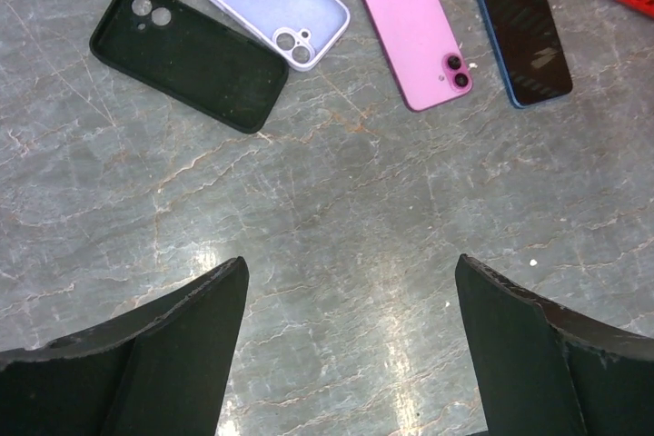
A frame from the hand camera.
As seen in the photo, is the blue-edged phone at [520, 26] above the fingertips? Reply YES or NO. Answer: YES.
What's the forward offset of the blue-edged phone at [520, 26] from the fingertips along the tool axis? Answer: 315 millimetres.
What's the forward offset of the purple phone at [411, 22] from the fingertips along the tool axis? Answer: 299 millimetres.
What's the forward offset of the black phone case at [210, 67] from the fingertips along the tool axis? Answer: 235 millimetres.
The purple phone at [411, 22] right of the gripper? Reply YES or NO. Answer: YES.
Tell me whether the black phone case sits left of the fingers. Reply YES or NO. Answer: YES.
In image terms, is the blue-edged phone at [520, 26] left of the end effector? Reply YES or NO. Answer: NO.
